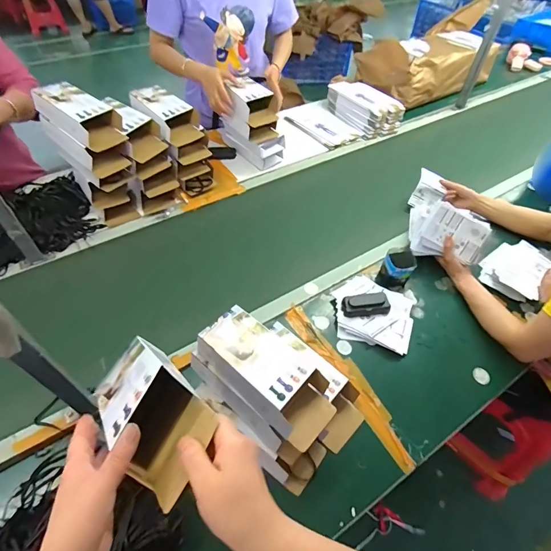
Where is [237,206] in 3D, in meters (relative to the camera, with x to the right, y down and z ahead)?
(-0.118, -0.213, 1.090)

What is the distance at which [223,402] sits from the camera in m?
0.650

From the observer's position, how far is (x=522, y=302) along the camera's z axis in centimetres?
88.2

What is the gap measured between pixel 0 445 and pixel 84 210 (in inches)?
25.00

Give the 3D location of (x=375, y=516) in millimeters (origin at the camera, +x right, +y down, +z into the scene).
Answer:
(338, 813, 1184)

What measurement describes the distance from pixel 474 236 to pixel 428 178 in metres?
0.279

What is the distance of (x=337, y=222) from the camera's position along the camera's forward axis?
41.67 inches

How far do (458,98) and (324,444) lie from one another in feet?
5.089

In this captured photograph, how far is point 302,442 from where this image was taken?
1.861 ft

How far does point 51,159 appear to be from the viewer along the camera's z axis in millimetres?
1198

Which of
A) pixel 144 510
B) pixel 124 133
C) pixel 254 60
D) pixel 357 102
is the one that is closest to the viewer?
pixel 144 510

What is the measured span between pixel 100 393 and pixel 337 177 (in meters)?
0.946

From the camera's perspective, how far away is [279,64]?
1227 mm

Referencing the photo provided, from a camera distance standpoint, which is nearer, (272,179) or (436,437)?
(436,437)

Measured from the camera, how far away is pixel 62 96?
0.887m

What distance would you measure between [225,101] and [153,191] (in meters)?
0.379

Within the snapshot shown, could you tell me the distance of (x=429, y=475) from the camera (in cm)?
129.8

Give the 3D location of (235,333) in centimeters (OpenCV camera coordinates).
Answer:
(-7.1, 10.2, 62.1)

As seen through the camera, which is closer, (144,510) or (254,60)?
(144,510)

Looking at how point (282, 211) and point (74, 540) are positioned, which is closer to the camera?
point (74, 540)

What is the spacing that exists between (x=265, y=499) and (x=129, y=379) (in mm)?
227

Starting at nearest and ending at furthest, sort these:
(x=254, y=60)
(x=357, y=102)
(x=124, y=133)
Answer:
1. (x=124, y=133)
2. (x=254, y=60)
3. (x=357, y=102)

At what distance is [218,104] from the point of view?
1.111 meters
